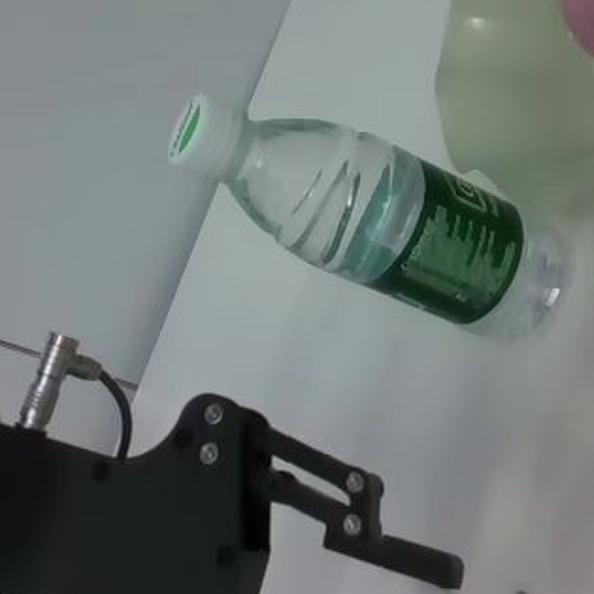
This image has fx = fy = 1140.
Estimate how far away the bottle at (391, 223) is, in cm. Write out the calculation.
True size: about 17.8 cm
Endpoints: (177, 120), (554, 302)
Size in pixels = sqrt((554 - 177)^2 + (302 - 120)^2) = 419 px
Depth = focal length * true size / size in pixels = 1140 * 17.8 / 419 = 48.4 cm
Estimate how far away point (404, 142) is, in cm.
65.7
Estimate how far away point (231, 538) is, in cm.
30.6
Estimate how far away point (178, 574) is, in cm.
30.8
